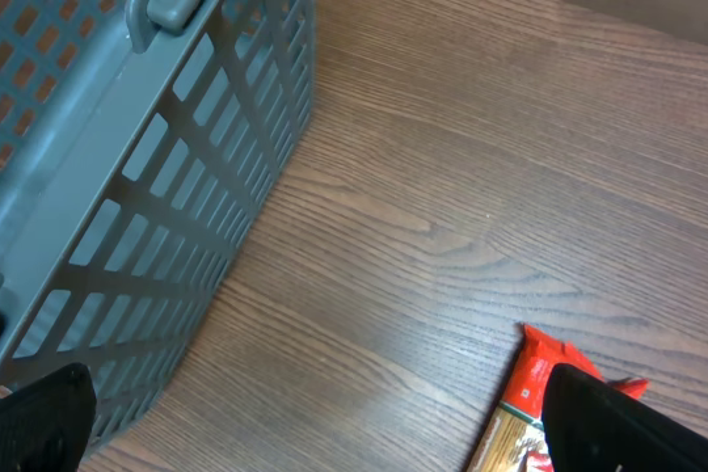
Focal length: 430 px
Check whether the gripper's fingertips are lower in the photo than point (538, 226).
Yes.
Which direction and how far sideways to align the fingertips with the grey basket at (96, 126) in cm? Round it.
It's 6 centimeters left.
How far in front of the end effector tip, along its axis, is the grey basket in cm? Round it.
5 centimeters or so.
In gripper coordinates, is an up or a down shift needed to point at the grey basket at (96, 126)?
You'd move up.
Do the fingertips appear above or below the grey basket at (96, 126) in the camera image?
In the camera image, the fingertips are below the grey basket at (96, 126).
